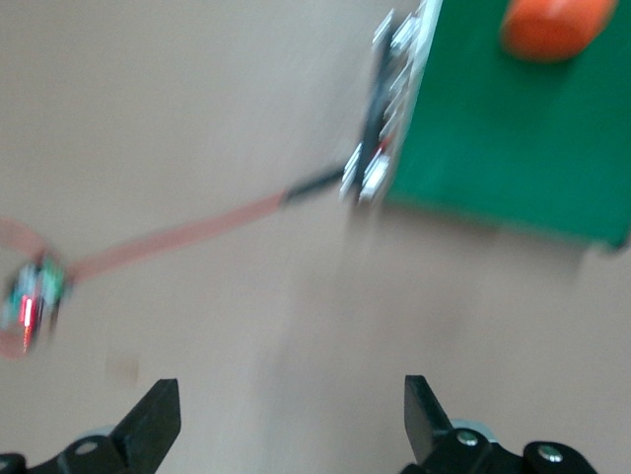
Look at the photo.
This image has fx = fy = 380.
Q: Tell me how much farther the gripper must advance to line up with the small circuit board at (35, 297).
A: 149 millimetres
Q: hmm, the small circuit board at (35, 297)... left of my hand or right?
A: Left
